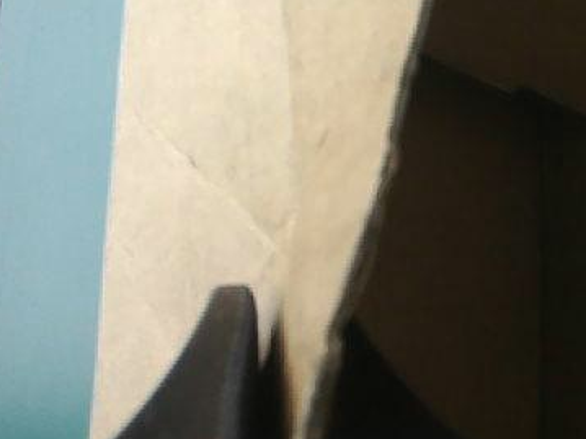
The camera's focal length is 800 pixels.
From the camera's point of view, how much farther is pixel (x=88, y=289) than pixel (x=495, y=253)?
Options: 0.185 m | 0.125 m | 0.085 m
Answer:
0.185 m
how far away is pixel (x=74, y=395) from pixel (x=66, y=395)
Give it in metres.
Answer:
0.006 m.
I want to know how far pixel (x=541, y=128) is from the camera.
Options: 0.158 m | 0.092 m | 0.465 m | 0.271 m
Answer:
0.271 m
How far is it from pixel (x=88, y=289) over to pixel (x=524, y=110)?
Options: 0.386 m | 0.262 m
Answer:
0.262 m
